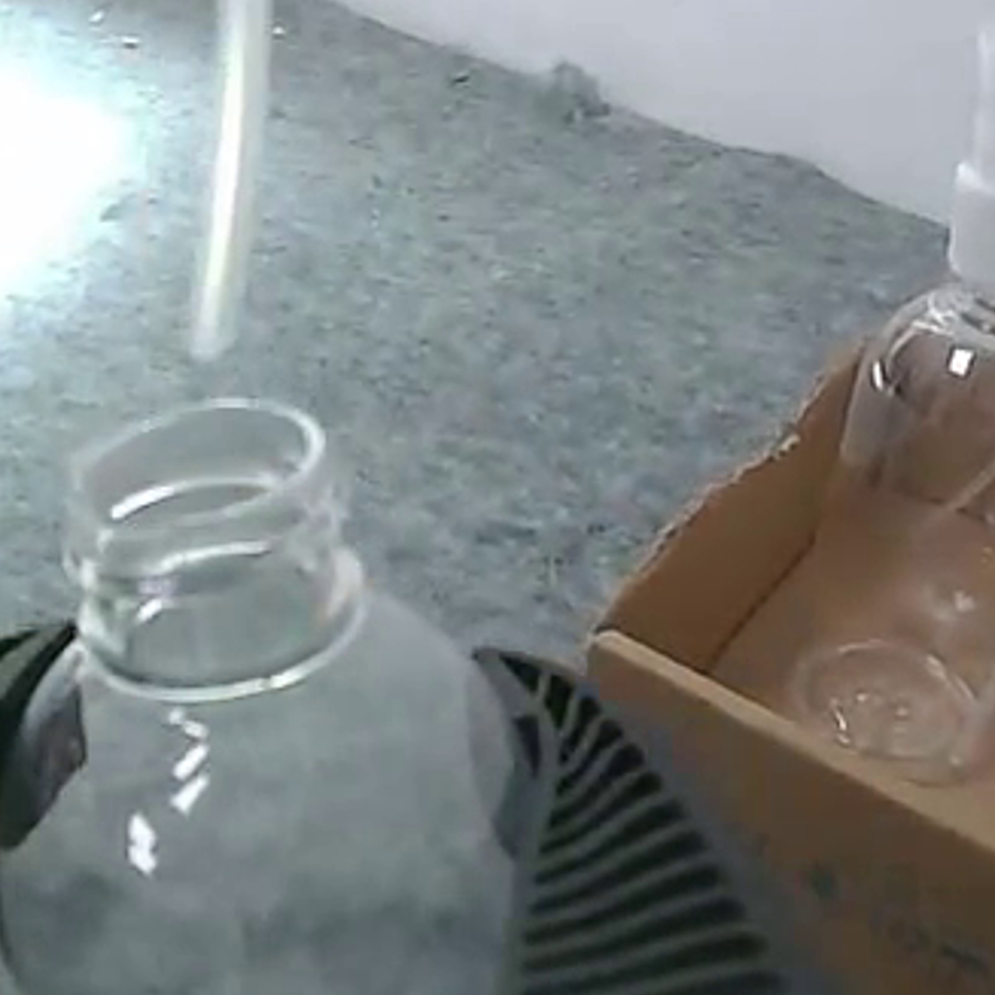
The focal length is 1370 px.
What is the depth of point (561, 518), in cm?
38.6
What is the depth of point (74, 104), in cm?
58.5
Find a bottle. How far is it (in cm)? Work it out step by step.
Position in the image: (211, 877)
Endpoints: (13, 757), (515, 757)
Size in pixels = 515 - 13 = 502 px
Real size: about 4.0 cm
Depth = focal length * real size / size in pixels = 1370 * 4.0 / 502 = 10.9 cm
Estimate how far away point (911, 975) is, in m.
0.25
